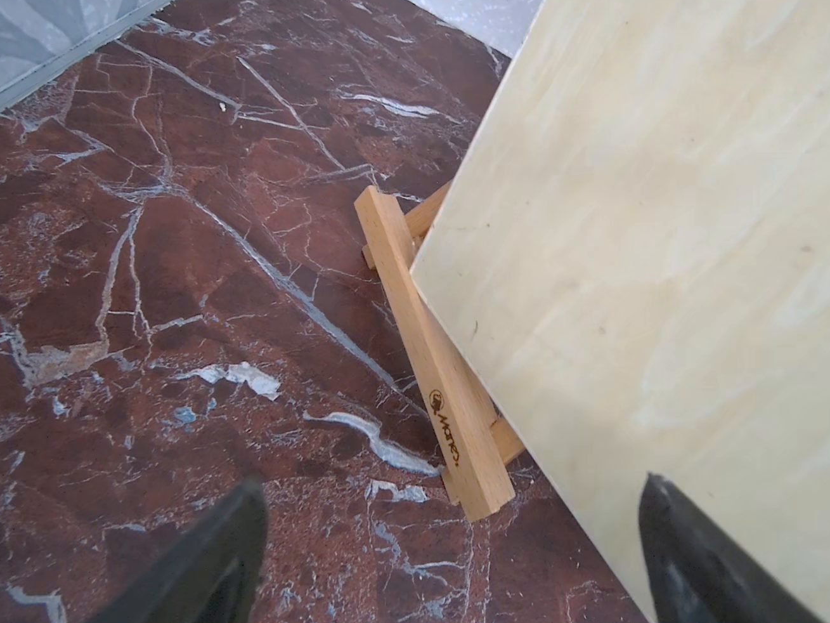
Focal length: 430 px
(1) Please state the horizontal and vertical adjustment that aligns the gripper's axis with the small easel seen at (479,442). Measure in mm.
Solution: Right: 16 millimetres, down: 91 millimetres
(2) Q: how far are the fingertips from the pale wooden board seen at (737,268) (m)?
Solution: 0.118 metres
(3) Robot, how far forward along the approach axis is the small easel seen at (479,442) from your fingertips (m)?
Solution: 0.095 metres
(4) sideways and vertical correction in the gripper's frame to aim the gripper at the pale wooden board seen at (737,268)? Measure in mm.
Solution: Right: 97 millimetres, up: 21 millimetres
